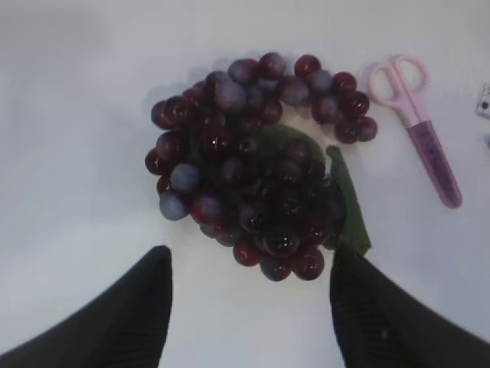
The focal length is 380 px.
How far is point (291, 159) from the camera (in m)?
0.233
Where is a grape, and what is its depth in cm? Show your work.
Location: (256, 164)
Opposite edges: (151, 118), (336, 184)
Apparent span = √((336 − 151)² + (184 − 118)²) = 196 px
True span ≈ 12.4 cm
Depth = focal length × true span ÷ apparent span = 380 × 12.4 ÷ 196 = 24.0 cm
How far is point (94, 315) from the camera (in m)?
0.079
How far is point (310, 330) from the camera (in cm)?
25.9
